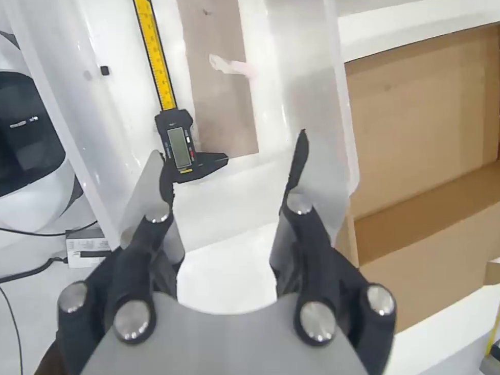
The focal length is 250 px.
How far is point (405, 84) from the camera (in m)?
0.290
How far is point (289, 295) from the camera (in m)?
0.063
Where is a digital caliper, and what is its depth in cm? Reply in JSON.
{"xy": [154, 44], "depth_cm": 22.3}
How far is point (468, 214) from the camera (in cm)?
28.3
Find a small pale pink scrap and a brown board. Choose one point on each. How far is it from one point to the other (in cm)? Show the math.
Small pale pink scrap: at (231, 66), depth ≈ 24.8 cm
Brown board: at (211, 40), depth ≈ 23.8 cm
Offset in the image plane ≈ 3.0 cm
Depth offset = 24.8 − 23.8 = 1.0 cm
Straight-line distance = √(offset in the image plane² + depth offset²) = √(3.0² + 1.0²) = 3.2 cm
